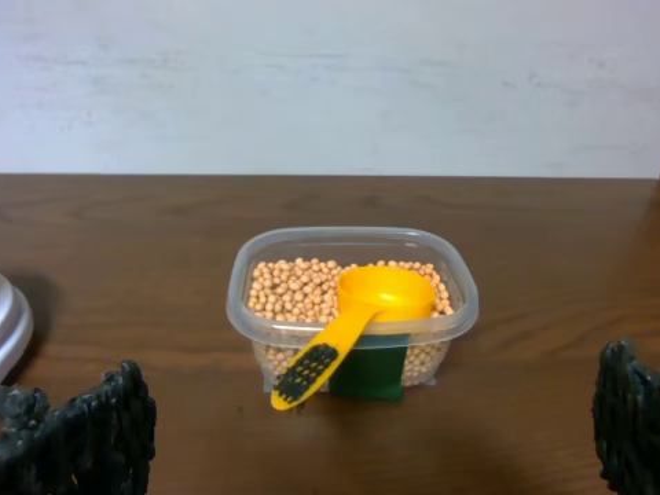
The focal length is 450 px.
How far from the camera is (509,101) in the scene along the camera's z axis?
1.900ft

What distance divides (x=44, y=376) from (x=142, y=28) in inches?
15.33

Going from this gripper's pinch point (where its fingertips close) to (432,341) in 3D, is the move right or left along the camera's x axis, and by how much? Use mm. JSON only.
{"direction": "right", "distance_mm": 53}

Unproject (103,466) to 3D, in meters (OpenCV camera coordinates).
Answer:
(-0.042, 0.041, 0.086)

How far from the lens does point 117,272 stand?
1.374ft

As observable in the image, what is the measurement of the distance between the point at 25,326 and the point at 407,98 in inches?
18.46

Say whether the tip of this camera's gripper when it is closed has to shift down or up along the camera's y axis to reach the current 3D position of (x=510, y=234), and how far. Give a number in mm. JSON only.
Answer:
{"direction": "up", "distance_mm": 49}

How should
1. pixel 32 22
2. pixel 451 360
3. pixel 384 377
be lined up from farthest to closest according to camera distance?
pixel 32 22 → pixel 451 360 → pixel 384 377

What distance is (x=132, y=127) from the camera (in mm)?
572

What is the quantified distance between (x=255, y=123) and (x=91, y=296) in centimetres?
29.4

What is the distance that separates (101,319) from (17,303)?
2.22 inches

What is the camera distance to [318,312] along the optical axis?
306mm

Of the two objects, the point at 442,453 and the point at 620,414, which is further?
the point at 442,453

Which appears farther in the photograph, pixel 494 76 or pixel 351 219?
pixel 494 76

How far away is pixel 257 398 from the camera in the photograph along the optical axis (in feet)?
0.99

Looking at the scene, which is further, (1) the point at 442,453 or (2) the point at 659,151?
(2) the point at 659,151

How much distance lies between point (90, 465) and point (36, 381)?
0.28 meters

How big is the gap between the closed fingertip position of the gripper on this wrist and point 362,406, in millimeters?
212

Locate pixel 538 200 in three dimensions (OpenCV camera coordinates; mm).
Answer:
(276, -63, 570)

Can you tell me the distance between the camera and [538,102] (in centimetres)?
58.2

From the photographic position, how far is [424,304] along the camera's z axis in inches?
10.67

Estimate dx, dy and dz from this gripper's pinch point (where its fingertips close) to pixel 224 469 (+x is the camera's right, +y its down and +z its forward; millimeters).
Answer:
(-66, 92, 163)

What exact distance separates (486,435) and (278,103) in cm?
44.8

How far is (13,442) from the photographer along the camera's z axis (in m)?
0.07

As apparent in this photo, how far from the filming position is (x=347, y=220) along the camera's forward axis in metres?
0.51

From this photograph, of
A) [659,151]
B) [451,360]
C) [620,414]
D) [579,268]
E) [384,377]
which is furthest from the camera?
[659,151]

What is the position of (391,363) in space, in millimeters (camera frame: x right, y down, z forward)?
(39, 73, 278)
